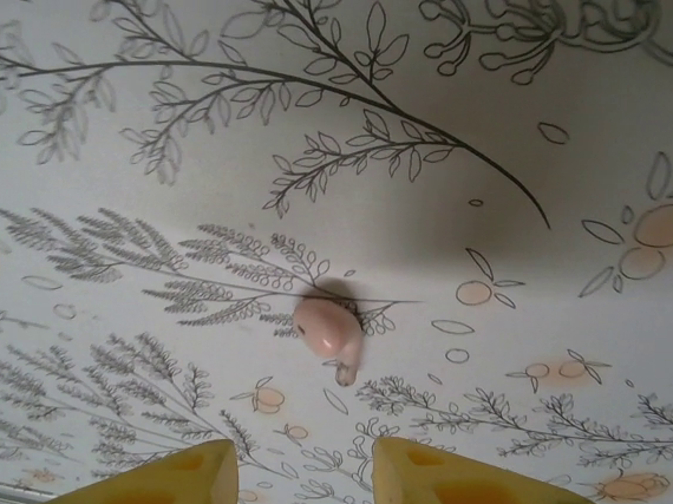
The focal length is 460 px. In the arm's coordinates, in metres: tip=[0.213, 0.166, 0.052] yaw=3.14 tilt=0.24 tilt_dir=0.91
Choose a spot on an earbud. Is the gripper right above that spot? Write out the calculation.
Earbud: pixel (328, 329)
Going straight down, the gripper lands at: (321, 347)
Gap right in the picture ≈ 0.001 m
Gap up in the picture ≈ 0.005 m
Picture right, in the arm's axes = (cos(yaw), sin(yaw)) = (cos(3.14), sin(3.14)) = (-1.000, 0.002)
Picture up, in the arm's axes = (-sin(yaw), cos(yaw)) = (-0.002, -1.000)
Move = gap right * picture right + gap up * picture up = 0.001 * (-1.000, 0.002) + 0.005 * (-0.002, -1.000) = (-0.001, -0.005) m
Goal = tip + move = (0.213, 0.166) + (-0.001, -0.005) = (0.212, 0.161) m
Distance to move = sqrt((-0.001)^2 + (-0.005)^2) = 0.005 m
Lined up (within 0.02 m)? 0.005 < 0.02, so yes
